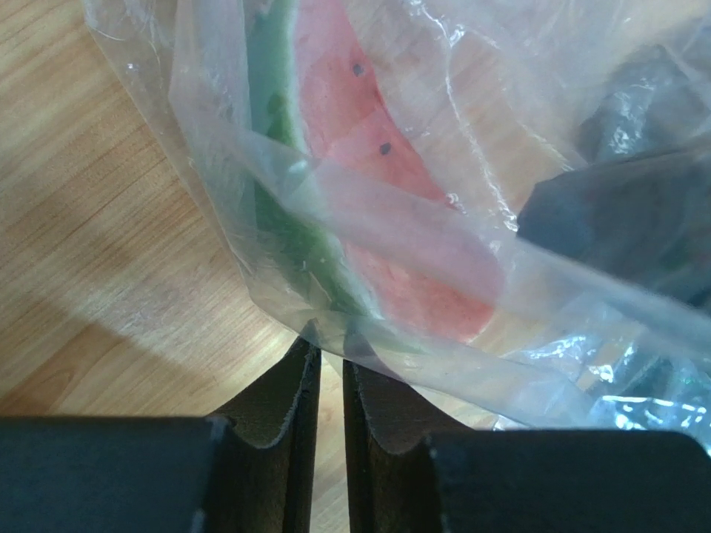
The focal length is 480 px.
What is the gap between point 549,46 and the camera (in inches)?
7.40

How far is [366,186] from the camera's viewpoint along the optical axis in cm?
16.9

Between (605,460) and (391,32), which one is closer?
(605,460)

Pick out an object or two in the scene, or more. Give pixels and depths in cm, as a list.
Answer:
- zip-top bag (220, 133): 13.7 cm

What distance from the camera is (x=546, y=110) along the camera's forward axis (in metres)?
0.20

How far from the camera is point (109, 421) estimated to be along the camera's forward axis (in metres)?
0.03

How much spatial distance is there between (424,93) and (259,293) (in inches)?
3.60

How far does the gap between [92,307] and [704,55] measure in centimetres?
25.8

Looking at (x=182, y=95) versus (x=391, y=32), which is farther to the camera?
(x=391, y=32)

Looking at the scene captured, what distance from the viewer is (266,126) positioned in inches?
5.44

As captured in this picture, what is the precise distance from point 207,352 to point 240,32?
0.11 metres

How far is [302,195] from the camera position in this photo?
14.6cm

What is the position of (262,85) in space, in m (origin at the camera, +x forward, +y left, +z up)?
(0.135, 0.026, 0.051)

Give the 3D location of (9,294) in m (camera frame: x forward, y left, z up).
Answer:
(0.129, 0.097, -0.008)

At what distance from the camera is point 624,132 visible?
20.9 centimetres

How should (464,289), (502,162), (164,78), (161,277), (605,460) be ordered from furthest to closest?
(502,162)
(464,289)
(161,277)
(164,78)
(605,460)

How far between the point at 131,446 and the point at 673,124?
245 mm

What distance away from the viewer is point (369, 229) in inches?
6.25
